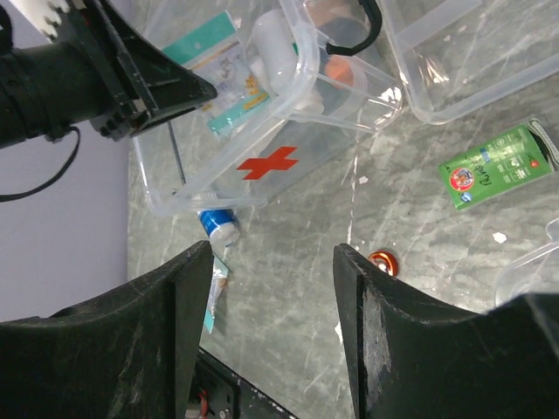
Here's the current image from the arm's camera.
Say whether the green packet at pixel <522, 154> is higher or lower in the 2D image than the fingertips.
higher
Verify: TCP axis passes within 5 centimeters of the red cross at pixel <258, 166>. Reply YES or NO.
NO
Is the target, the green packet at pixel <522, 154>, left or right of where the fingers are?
right
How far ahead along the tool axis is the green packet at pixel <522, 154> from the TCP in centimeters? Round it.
approx. 7 centimeters
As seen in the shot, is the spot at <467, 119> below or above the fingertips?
above
